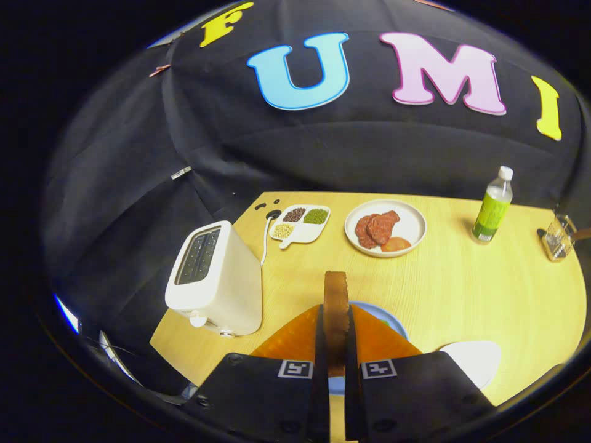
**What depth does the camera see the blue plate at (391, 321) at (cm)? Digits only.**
26.9

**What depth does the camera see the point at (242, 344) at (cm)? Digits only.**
33.1

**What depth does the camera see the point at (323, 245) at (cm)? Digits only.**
48.9

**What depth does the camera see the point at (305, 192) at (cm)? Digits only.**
73.9

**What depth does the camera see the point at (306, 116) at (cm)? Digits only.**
55.2

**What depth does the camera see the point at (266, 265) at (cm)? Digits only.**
49.2

